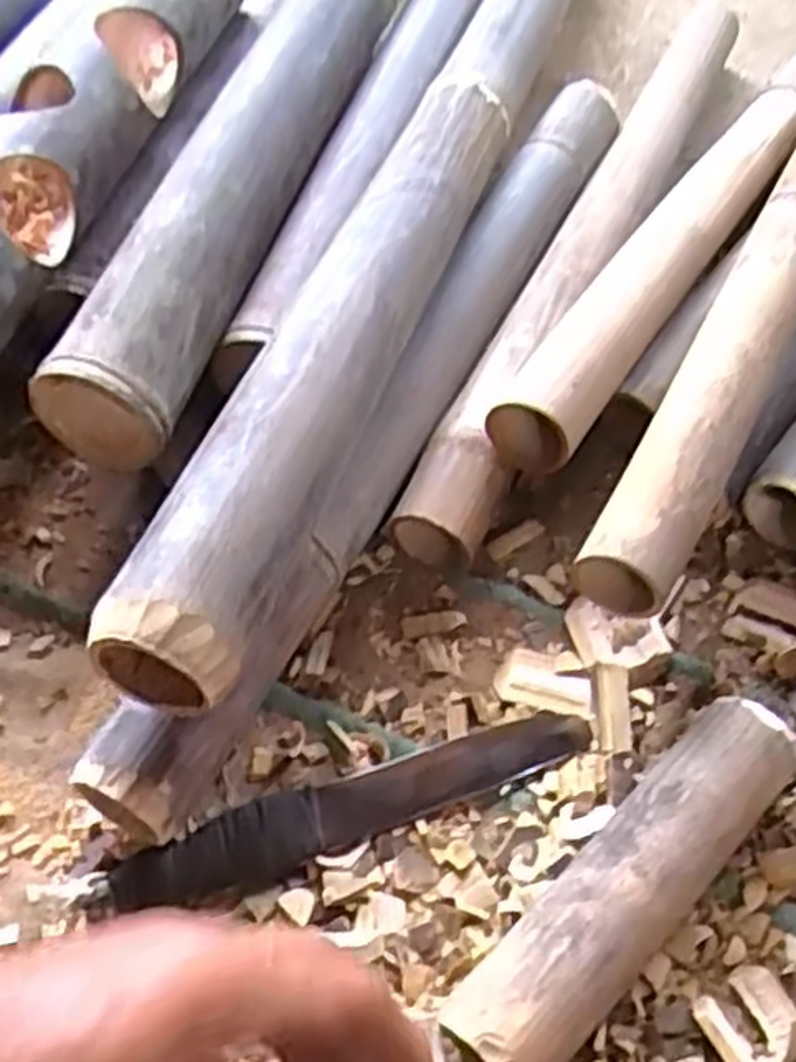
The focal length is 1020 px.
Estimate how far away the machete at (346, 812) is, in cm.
54.1
